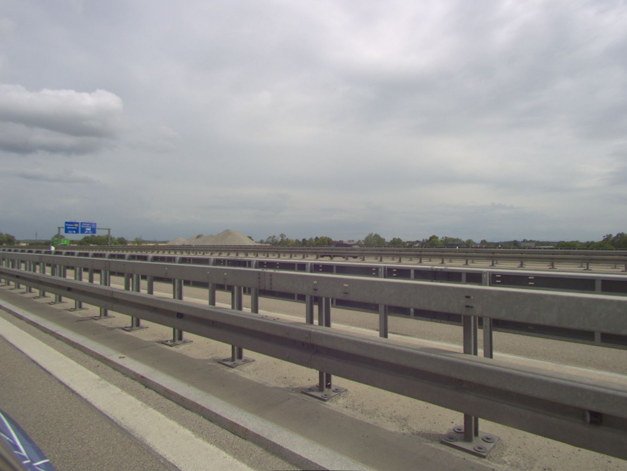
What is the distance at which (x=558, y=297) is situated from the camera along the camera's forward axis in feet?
7.01

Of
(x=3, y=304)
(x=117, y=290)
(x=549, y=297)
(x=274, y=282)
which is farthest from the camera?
(x=274, y=282)

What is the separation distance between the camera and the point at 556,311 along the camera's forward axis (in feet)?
26.7

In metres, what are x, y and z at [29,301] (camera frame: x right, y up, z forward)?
(-6.85, -1.54, 9.55)

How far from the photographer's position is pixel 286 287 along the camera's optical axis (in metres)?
13.3

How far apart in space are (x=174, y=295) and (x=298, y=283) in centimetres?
446

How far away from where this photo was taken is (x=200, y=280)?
16.0 m

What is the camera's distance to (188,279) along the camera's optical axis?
54.9 feet

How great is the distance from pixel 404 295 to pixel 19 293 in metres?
10.8

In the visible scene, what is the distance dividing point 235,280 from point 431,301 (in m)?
8.49

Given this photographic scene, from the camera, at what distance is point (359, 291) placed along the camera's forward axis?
11.9 metres

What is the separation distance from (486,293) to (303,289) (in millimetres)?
9028

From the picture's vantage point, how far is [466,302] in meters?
9.47

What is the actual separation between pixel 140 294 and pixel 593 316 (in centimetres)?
1091

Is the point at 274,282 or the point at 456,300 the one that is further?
the point at 274,282

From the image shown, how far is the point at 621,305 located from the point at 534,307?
768cm

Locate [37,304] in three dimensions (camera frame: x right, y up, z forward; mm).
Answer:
(-6417, -1557, 9185)

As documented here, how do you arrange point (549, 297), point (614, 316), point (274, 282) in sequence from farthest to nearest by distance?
point (274, 282), point (614, 316), point (549, 297)

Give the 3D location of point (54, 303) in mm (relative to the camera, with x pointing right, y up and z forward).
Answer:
(-5947, -1524, 9065)

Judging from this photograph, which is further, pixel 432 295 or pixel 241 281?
pixel 241 281

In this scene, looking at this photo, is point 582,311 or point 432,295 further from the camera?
point 432,295

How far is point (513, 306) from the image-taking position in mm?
8782

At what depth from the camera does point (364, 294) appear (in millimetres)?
11115
